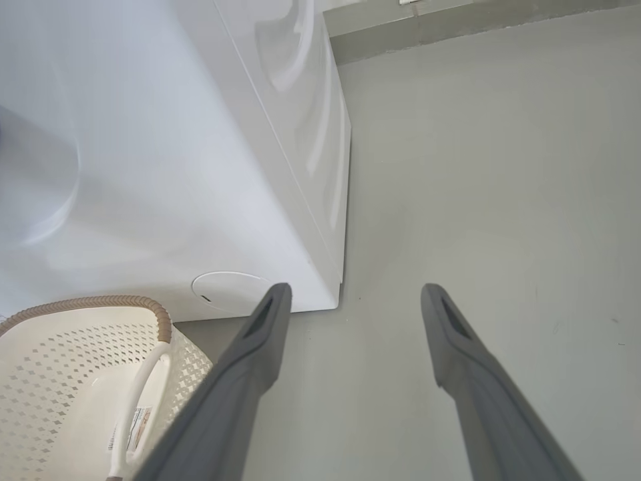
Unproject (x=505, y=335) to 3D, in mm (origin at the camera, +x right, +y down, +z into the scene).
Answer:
(198, 101, 334)

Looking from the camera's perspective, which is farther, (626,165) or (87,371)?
(87,371)

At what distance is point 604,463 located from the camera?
0.815 feet

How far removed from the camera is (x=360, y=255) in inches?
17.96

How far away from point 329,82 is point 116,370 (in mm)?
511

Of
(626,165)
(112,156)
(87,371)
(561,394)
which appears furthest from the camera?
(87,371)

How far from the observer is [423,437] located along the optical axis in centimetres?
30.7

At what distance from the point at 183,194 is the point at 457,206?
0.363 m

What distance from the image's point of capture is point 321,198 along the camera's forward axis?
373 mm

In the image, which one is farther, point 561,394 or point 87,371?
point 87,371

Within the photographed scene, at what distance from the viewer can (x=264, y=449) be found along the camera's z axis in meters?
0.350

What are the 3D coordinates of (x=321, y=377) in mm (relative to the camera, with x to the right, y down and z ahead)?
(2, 156, 375)

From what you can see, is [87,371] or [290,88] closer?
[290,88]

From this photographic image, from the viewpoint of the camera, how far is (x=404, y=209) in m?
0.483

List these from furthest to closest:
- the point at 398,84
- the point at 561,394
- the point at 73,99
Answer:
the point at 398,84
the point at 561,394
the point at 73,99

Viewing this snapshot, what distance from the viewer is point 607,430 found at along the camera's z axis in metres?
0.259

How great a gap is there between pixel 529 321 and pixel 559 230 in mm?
133

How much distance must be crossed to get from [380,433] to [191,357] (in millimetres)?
208

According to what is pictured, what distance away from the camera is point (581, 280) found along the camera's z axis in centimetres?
33.9

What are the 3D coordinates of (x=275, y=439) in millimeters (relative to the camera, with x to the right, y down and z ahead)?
(-48, 213, 352)

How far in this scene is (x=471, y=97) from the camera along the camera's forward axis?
23.34 inches

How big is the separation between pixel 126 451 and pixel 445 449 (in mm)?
268

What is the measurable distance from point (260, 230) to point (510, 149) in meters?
0.426
